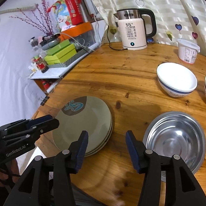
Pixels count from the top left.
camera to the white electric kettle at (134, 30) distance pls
roughly 14.1 inches

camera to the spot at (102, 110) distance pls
roughly 8.4 inches

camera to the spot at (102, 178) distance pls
roughly 5.8 inches

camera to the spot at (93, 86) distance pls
roughly 12.8 inches

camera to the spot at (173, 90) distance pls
roughly 6.5 inches

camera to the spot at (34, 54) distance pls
roughly 31.9 inches

